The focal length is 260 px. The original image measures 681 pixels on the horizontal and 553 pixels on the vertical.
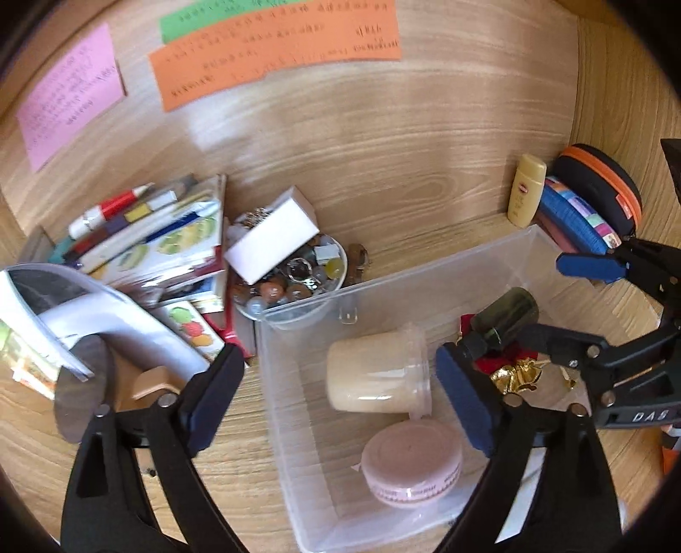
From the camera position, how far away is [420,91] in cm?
19.8

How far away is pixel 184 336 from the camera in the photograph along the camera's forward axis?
16.8 centimetres

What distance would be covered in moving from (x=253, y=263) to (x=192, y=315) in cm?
6.2

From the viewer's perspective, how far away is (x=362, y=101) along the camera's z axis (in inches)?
7.71

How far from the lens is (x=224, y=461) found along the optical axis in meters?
0.166

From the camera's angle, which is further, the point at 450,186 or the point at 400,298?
the point at 450,186

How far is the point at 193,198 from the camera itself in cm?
16.5

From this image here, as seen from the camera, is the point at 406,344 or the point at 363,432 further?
the point at 363,432

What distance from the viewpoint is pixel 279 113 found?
186 millimetres

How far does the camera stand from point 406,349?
15.1 centimetres

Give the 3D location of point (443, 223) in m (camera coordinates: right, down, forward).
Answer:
(0.136, -0.069, 0.322)

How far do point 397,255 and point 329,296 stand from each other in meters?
0.145

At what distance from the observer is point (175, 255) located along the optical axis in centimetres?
13.6

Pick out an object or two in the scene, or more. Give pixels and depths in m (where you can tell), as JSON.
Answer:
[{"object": "blue pouch", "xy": [570, 217]}, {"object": "cream jar", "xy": [375, 374], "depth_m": 0.152}, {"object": "clear plastic bin", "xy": [283, 409]}, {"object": "yellow tube", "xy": [526, 192], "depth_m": 0.265}, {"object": "white box", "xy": [273, 238], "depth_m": 0.188}, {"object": "black orange-zipped case", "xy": [605, 187]}]

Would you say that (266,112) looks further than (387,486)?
Yes

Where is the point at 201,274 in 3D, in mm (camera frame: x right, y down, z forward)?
(-91, -2, 153)

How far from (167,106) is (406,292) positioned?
0.251 m

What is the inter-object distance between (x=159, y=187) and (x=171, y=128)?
0.053 meters
